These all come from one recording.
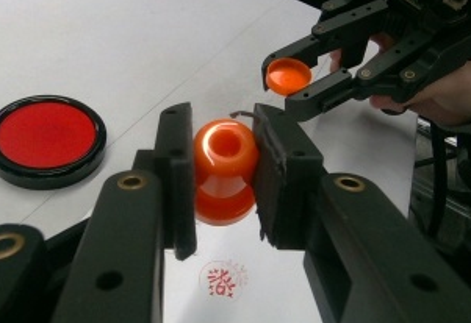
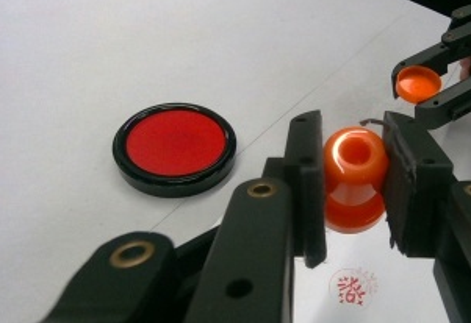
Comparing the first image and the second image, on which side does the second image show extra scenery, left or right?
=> left
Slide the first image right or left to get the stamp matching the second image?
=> right
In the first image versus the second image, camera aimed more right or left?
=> right
